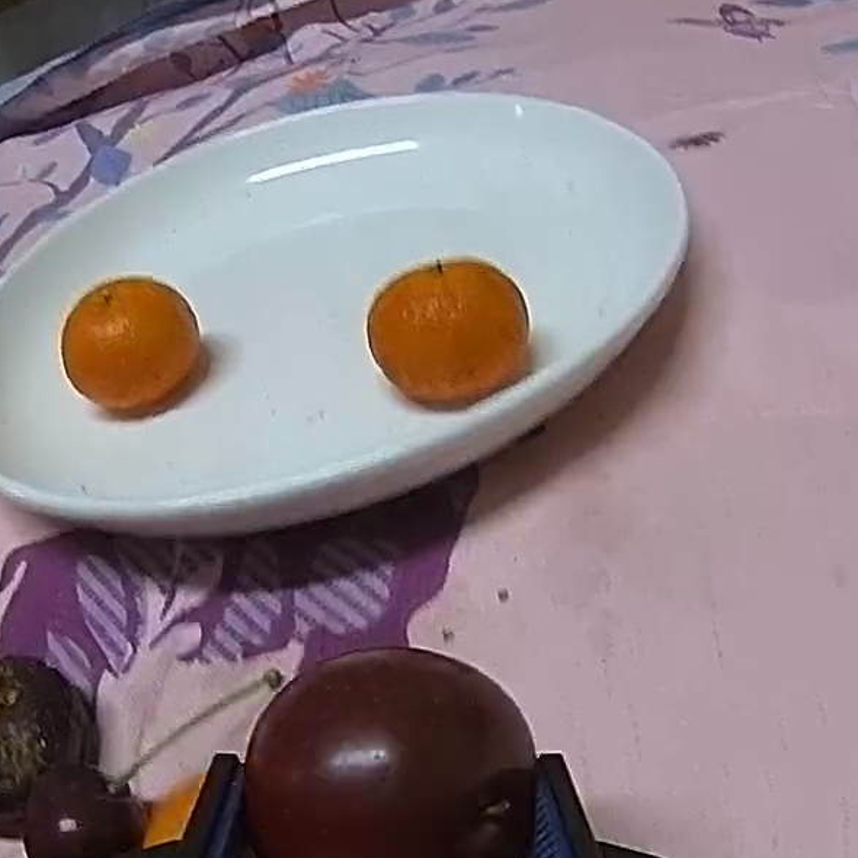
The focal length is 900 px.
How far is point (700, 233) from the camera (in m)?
0.286
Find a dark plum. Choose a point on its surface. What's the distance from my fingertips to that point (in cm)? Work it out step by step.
Where the fingertips would meet: at (398, 802), depth ≈ 12.9 cm
Dark plum: at (393, 794), depth ≈ 9.9 cm
Forward = object depth − fingertip depth = 9.9 − 12.9 = -3.0 cm
Right of the fingertips ≈ -0.1 cm
Down from the fingertips ≈ -1.0 cm
Total distance = √(forward² + right² + down²) = √((-3.0)² + (-0.1)² + (-1.0)²) = 3.2 cm
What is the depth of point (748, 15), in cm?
44.4
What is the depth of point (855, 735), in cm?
15.8
